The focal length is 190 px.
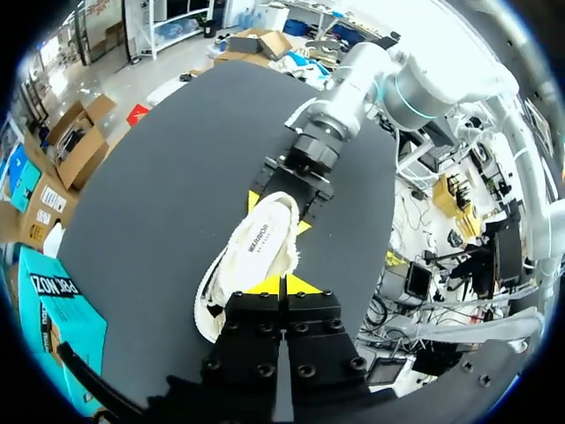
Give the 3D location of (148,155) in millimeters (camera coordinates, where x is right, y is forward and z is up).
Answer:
(-295, 318, 112)

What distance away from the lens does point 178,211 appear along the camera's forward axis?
297 millimetres

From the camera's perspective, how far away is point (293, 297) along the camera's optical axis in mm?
85

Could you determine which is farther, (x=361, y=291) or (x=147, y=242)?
(x=361, y=291)

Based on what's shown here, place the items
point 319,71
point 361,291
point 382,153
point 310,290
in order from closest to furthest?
point 310,290, point 361,291, point 382,153, point 319,71

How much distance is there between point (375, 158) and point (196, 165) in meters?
0.452

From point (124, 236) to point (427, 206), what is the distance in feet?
7.535

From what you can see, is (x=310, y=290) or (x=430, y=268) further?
(x=430, y=268)

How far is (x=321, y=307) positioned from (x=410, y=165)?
176.9 centimetres

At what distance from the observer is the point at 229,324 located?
2.69 inches

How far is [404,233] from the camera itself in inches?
54.30

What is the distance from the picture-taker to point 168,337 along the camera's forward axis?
0.213 meters

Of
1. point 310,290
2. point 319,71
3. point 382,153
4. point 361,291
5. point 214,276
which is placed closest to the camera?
point 310,290

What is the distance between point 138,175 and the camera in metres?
0.298

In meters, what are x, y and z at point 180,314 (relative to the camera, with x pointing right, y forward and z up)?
(-0.172, 0.237, -0.177)

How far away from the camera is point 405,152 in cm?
139.4

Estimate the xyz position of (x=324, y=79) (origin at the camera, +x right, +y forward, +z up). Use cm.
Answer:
(23.3, 88.1, 74.2)

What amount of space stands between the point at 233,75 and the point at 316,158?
0.480m

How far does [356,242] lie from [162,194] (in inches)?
15.49

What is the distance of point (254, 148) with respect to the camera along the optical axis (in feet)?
1.251

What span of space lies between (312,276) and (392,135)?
1904 millimetres

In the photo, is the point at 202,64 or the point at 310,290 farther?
the point at 202,64

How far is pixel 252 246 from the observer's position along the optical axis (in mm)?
287
